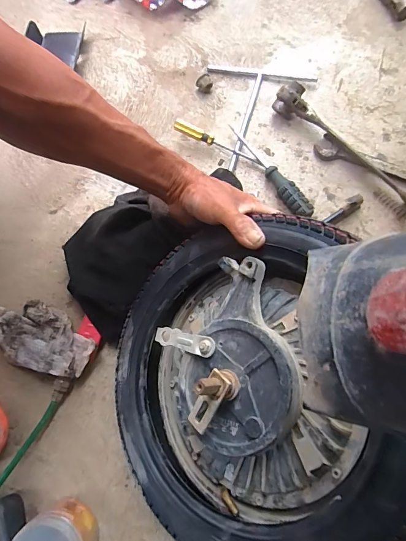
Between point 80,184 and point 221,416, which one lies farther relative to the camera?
point 80,184

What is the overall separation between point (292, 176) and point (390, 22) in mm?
343

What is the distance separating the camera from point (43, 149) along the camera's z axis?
363 millimetres

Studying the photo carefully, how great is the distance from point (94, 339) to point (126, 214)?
0.176 meters

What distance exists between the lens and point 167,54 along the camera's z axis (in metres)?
0.651

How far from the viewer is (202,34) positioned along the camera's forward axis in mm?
653

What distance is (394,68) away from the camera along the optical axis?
0.592 meters

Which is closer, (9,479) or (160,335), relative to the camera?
(160,335)

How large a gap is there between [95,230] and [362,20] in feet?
1.925

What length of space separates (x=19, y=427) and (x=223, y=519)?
1.050 ft

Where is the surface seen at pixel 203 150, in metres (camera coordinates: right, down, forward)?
(0.000, -0.194, 0.579)

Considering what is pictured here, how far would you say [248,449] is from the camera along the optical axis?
31.5cm

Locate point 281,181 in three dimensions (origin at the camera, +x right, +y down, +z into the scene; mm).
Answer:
(115, -130, 526)

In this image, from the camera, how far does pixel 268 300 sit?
371 millimetres

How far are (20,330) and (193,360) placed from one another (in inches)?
11.20

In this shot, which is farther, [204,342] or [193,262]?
[193,262]

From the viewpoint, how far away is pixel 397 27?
0.615 meters

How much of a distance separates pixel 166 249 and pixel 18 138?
197mm

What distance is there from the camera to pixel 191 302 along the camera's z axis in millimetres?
454

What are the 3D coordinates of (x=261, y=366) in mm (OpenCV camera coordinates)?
(53, 88, 326)

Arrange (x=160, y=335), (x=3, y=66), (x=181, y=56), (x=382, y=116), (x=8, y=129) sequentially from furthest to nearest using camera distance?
(x=181, y=56)
(x=382, y=116)
(x=160, y=335)
(x=8, y=129)
(x=3, y=66)

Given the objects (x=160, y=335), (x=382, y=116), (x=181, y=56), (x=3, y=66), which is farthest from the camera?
(x=181, y=56)

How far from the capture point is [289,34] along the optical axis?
63.0 cm
